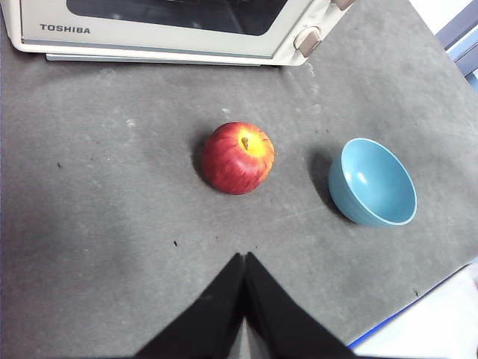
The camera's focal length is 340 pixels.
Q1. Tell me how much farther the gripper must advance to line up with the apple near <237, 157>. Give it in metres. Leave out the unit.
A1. 0.209

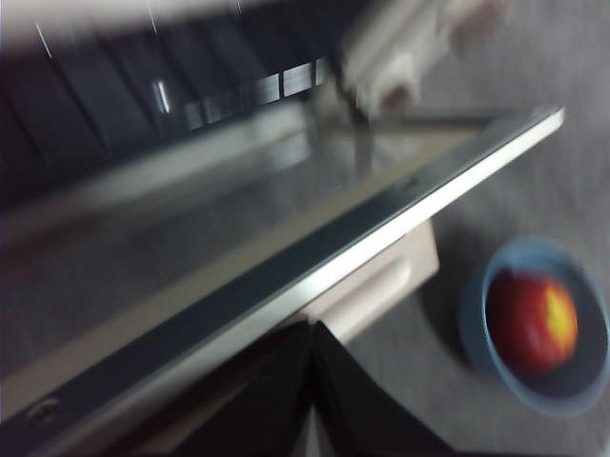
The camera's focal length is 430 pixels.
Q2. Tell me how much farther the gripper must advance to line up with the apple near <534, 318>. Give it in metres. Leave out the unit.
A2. 0.156

